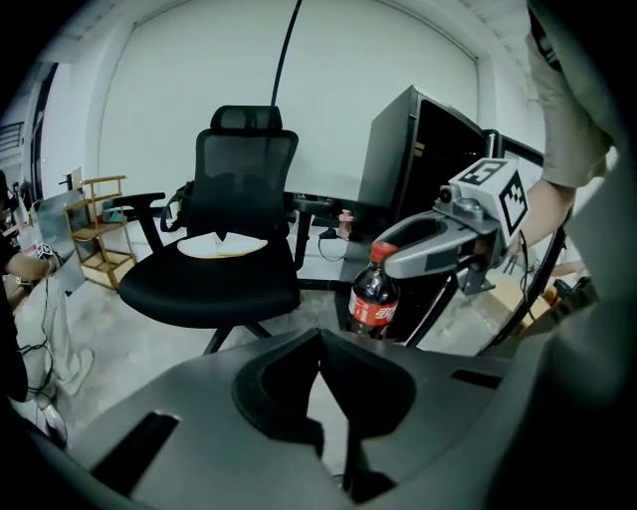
Does the spot at (376, 151) sit beyond the 40 cm mark from the camera?
Yes.
Out of the spot at (224, 332) and the spot at (435, 255), which one is the farther away?
The spot at (224, 332).
Find the real distance, not the image one, between the spot at (224, 332) and the spot at (376, 151). [centimeters]
99.0 cm.
Is the distance from the camera to the spot at (365, 279) greater than the distance to the spot at (302, 310)?
No.
Tell which is farther away: the spot at (278, 199) or the spot at (329, 222).
The spot at (329, 222).
how far away is the spot at (365, 279) from the spot at (329, 222)
[centimeters]
100.3 cm.
